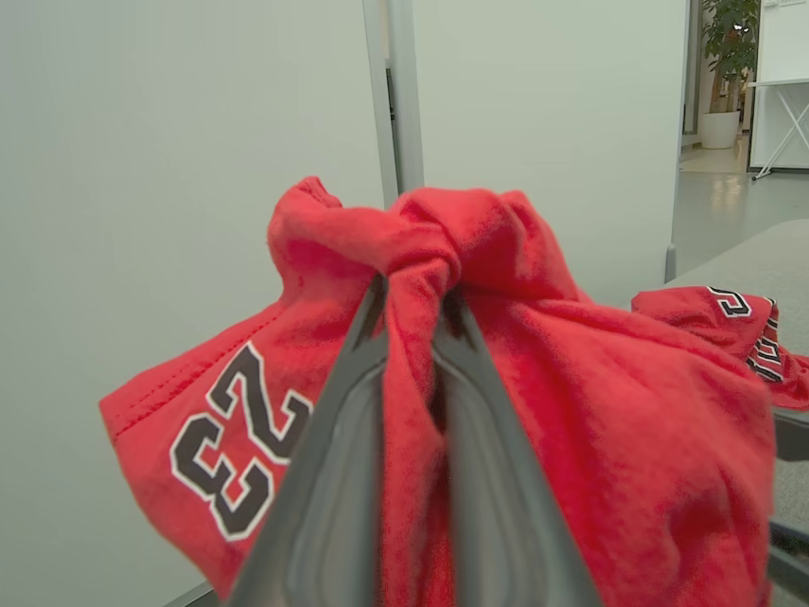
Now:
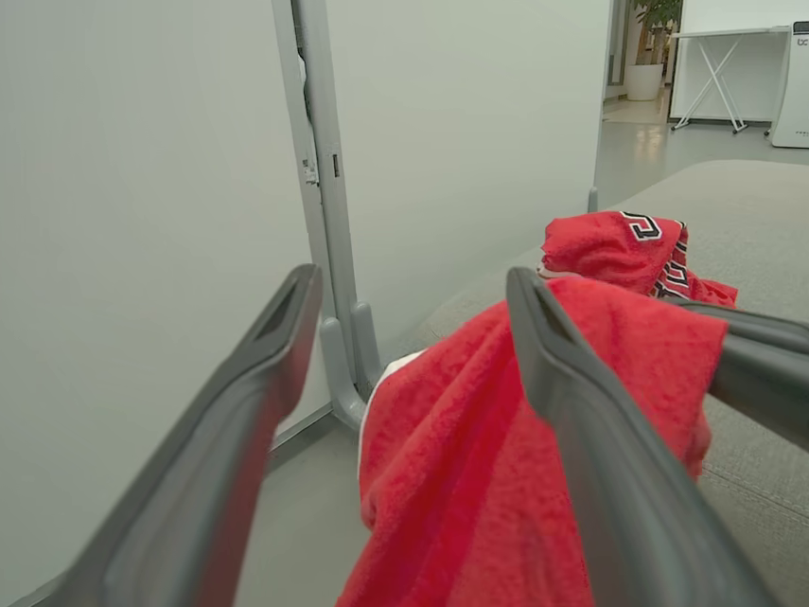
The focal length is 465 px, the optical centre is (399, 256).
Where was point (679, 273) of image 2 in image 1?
[771, 349]
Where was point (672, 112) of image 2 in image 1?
[752, 161]
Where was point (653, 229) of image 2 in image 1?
[742, 306]
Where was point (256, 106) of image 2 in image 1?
[354, 180]
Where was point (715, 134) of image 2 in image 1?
[801, 184]
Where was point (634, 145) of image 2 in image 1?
[711, 196]
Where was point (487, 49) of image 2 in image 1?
[562, 117]
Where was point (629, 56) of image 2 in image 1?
[702, 104]
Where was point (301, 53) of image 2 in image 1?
[393, 132]
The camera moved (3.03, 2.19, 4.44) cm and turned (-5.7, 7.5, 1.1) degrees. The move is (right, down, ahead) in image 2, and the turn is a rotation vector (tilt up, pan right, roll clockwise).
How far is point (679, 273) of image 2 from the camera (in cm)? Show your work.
Match in image 1: (771, 349)
Lens distortion: too large to triangulate
Depth by eye ~ 44.3 cm
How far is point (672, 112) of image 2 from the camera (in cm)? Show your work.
Match in image 1: (752, 161)
Lens distortion: small
With the camera's turn undone = (752, 161) rotated by (5.7, -7.5, -1.1) degrees = (669, 116)
Disparity in y = 116 - 112 = 4 px, too small to triangulate
Depth by eye ~ 380.5 cm
